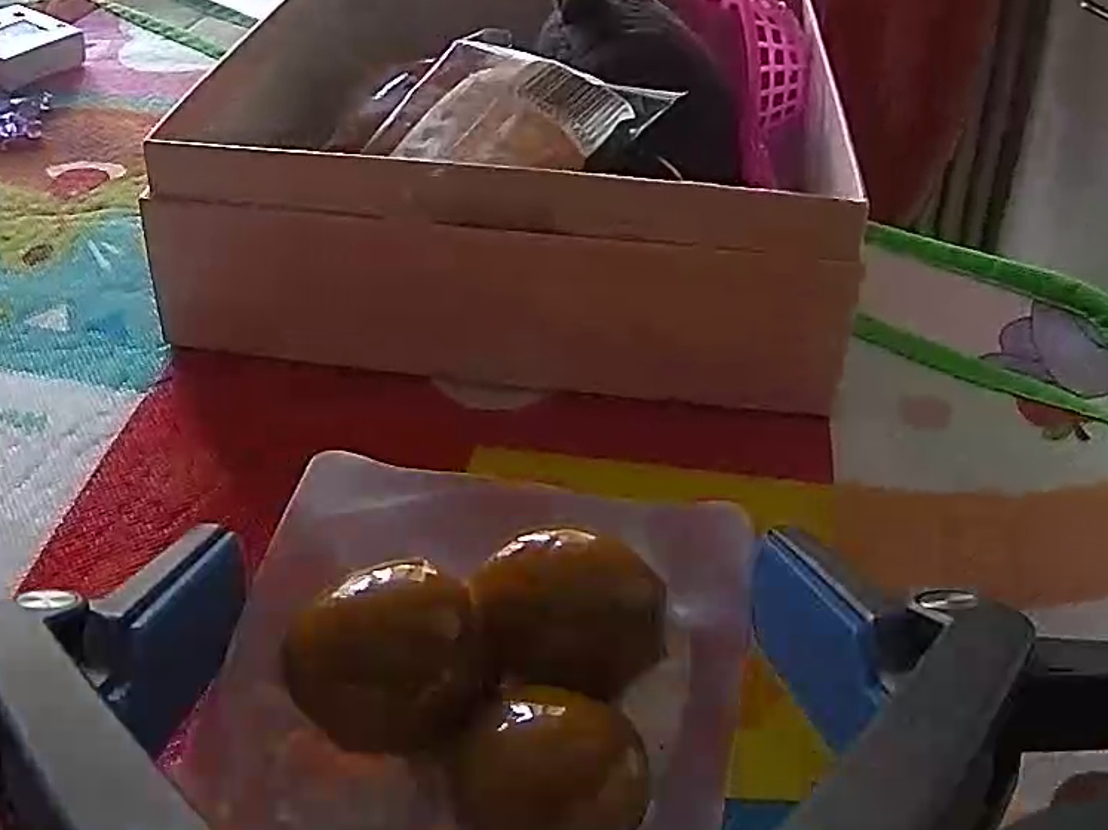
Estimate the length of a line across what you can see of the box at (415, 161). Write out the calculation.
True size ≈ 19.3 cm
Edges: (151, 137), (866, 202)
Apparent size = √((866 - 151)² + (202 - 137)²) = 718 px
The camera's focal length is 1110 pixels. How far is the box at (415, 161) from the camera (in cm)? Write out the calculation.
Depth = focal length × true size / apparent size = 1110 × 19.3 / 718 = 29.8 cm
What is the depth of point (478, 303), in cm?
30.5
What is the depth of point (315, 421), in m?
0.303
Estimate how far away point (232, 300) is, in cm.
31.7
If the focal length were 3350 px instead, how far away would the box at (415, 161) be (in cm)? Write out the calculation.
Depth = focal length × true size / apparent size = 3350 × 19.3 / 718 = 90.0 cm
